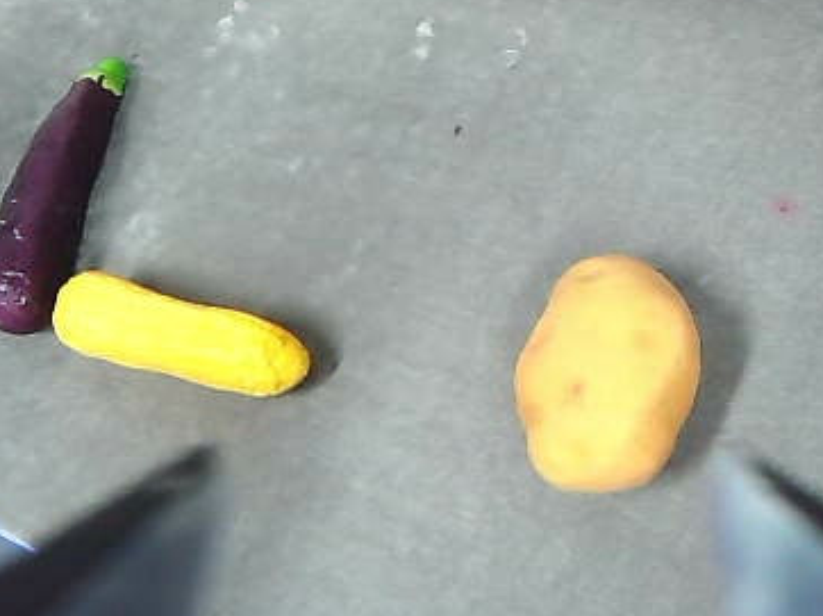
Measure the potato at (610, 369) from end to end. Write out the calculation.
True size ≈ 8.7 cm
Opposite edges: (559, 484), (656, 271)
Apparent size = √((656 − 559)² + (484 − 271)²) = 234 px
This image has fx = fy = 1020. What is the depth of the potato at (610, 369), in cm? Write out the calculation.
Depth = focal length × true size ÷ apparent size = 1020 × 8.7 ÷ 234 = 37.9 cm
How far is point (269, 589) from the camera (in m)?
0.427
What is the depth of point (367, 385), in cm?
45.4
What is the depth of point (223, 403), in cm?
47.4
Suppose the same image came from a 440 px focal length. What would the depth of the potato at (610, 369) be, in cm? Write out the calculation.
Depth = focal length × true size ÷ apparent size = 440 × 8.7 ÷ 234 = 16.4 cm
